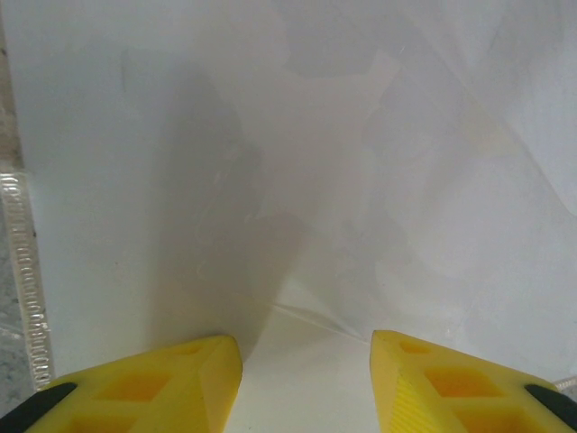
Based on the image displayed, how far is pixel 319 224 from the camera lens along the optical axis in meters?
0.09

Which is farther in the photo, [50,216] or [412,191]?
[412,191]

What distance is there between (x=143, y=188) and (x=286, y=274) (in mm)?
38

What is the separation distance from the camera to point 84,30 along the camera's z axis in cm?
6.2

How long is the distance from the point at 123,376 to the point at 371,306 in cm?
6.4

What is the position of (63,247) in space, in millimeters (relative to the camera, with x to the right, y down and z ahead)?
(-46, 6, 70)

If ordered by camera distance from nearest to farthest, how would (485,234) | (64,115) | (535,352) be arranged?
1. (64,115)
2. (485,234)
3. (535,352)

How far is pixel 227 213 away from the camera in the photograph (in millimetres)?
78

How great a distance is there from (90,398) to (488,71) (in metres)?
0.12

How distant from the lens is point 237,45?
72 millimetres

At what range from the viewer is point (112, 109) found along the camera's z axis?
0.213 ft

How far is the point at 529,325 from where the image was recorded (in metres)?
0.13

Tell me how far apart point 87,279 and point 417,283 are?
87 mm

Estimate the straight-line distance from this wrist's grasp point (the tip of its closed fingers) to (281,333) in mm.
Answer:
6

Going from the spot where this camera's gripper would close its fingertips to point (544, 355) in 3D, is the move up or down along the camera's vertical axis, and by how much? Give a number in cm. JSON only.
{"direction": "down", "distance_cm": 2.1}

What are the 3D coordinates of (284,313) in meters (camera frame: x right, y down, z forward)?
(-0.002, 0.026, 0.094)

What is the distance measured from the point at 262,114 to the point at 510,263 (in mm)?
99

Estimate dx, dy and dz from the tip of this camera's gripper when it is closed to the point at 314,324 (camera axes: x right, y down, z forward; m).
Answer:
(0.004, -0.006, 0.002)

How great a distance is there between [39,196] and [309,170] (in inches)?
2.19

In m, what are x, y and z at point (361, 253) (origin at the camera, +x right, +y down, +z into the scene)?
(0.018, 0.010, 0.095)

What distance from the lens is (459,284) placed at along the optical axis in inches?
4.44

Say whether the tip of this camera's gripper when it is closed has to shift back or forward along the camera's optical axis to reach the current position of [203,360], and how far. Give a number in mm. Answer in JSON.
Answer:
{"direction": "back", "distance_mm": 20}

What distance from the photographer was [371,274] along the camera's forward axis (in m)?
0.10

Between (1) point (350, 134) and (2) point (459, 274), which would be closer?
(1) point (350, 134)

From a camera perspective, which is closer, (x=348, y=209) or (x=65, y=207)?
(x=65, y=207)

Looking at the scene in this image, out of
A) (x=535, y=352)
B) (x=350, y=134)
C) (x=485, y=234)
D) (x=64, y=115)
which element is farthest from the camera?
(x=535, y=352)

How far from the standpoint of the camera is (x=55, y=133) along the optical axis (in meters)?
0.06
